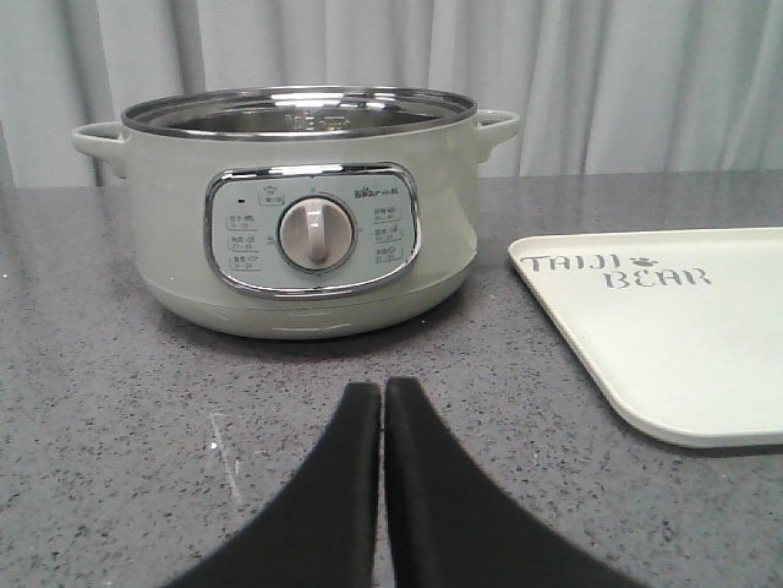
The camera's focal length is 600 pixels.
Input: Is the robot's tool lined up with the steel pot @ (302, 213), allowing 20 mm of error? Return a boolean.
Output: false
Input: How far must the arm move sideways so the gripper is aligned with the tray @ (669, 315)?
Output: right by 198 mm
Input: Approach-axis distance from fingertips to the steel pot @ (302, 213), please.
Output: 206 mm
Input: Estimate how much forward motion is left before the fingertips come level with the tray @ (669, 315).
Output: 259 mm
